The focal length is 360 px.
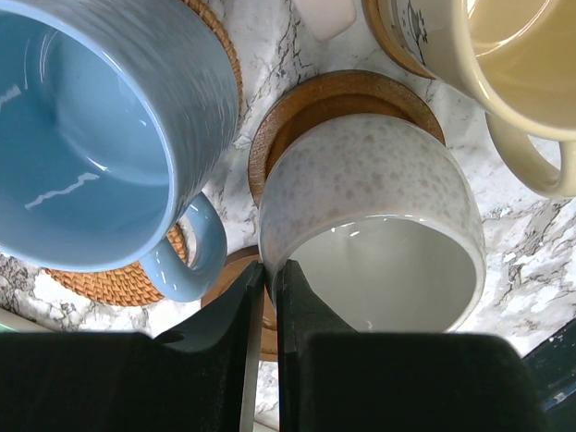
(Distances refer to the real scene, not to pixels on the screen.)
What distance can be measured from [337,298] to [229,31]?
14.2 cm

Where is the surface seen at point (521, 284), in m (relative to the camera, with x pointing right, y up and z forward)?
(0.166, -0.049, 0.253)

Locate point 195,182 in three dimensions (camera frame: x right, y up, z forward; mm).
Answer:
(-34, 12, 133)

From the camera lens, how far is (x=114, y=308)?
27.9 centimetres

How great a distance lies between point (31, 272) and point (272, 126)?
0.21 meters

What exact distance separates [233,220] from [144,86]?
5.39 inches

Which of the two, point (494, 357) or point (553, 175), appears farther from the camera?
point (553, 175)

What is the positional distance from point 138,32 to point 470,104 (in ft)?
0.53

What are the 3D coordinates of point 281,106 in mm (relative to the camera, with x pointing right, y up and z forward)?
(-3, 55, 183)

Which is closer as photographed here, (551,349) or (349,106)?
(349,106)

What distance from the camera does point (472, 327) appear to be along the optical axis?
27.7cm

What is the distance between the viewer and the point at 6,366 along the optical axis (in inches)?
1.23

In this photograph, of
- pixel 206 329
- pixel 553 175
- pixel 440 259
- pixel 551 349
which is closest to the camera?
pixel 206 329

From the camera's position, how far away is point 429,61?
114mm

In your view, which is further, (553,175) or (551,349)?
(551,349)

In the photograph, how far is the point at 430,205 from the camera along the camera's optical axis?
11.6 cm

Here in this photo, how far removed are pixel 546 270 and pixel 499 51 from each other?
159 millimetres

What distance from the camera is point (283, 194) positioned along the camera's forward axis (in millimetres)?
136

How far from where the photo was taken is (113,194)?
0.18 metres

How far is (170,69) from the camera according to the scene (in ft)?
0.38

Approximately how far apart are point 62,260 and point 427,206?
133 mm

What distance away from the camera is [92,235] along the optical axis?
5.82 inches

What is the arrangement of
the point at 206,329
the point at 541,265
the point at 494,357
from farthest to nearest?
the point at 541,265 → the point at 206,329 → the point at 494,357
